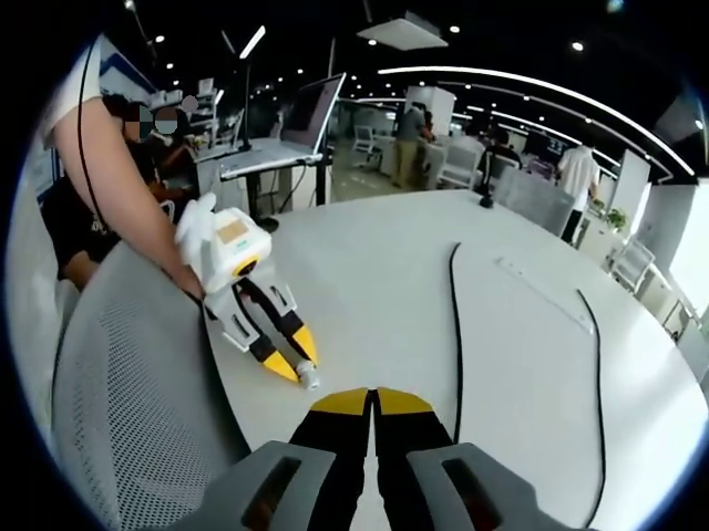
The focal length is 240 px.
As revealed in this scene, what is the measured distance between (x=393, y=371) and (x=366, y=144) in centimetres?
450.1

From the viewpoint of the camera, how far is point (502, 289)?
1.352 feet

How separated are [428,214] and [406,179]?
10.109ft

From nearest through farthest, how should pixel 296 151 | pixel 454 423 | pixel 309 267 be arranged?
pixel 454 423 → pixel 309 267 → pixel 296 151

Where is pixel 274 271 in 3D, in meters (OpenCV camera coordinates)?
(-0.097, -0.003, 0.244)

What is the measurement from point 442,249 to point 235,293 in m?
0.440

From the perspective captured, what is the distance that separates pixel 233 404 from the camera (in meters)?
0.195

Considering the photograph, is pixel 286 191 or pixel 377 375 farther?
pixel 286 191

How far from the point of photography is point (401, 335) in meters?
0.305

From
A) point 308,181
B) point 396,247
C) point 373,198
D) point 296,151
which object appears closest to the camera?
point 396,247

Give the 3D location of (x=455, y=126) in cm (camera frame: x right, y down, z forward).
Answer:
(234.1, -372.5, 471.1)

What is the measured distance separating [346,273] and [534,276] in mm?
461

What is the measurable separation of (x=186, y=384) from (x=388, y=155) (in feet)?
13.916

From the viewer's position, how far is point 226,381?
21.6 centimetres

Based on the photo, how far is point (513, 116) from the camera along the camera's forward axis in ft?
11.946

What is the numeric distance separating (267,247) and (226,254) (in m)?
0.038

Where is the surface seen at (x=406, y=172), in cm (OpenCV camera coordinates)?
(67.2, -159.8, 337.0)

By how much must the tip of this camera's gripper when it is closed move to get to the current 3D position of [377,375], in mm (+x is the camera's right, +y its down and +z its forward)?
(12, 55, 127)

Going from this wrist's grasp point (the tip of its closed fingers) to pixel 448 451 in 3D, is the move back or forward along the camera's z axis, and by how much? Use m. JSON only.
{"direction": "back", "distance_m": 0.077}

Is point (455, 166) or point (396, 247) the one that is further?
point (455, 166)

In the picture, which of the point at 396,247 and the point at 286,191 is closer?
the point at 396,247

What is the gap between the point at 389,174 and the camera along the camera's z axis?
3797mm

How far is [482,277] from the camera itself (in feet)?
1.439

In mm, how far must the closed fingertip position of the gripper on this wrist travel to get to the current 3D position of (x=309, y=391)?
135

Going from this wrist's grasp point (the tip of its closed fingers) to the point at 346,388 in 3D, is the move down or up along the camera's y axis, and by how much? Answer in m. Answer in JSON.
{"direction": "down", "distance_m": 0.064}

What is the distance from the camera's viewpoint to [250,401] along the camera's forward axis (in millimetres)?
203

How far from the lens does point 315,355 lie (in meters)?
0.249
